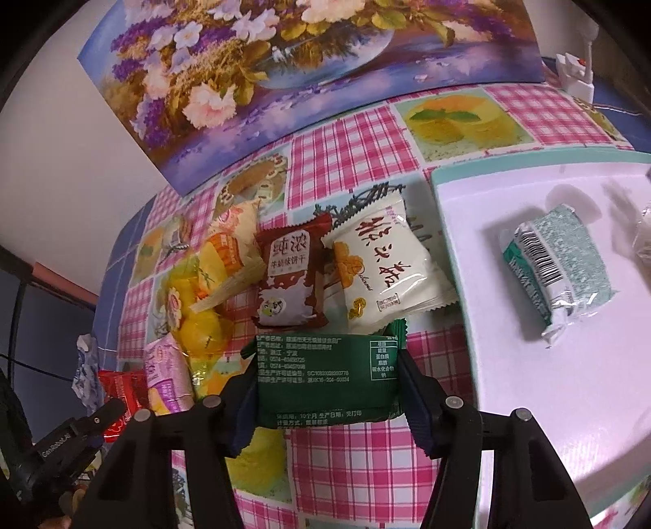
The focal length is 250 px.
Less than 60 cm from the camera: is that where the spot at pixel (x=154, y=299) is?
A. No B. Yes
B. Yes
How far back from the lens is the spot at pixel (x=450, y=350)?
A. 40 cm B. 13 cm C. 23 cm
B. 13 cm
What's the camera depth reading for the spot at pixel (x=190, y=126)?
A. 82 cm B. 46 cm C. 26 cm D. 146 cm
C. 26 cm
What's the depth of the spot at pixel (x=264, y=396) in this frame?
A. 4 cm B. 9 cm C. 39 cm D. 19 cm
B. 9 cm
